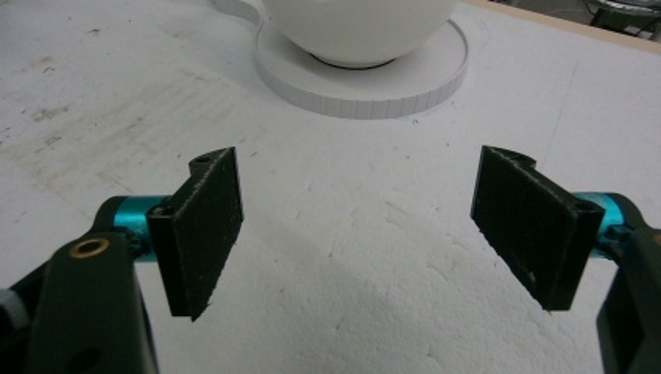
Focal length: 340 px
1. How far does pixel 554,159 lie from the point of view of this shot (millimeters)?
201 mm
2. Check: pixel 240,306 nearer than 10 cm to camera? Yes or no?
No
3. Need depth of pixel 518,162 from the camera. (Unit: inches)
3.7 in
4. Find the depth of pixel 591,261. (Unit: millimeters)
159 mm
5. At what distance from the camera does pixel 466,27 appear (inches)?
12.0 in
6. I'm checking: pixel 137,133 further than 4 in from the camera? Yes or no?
Yes
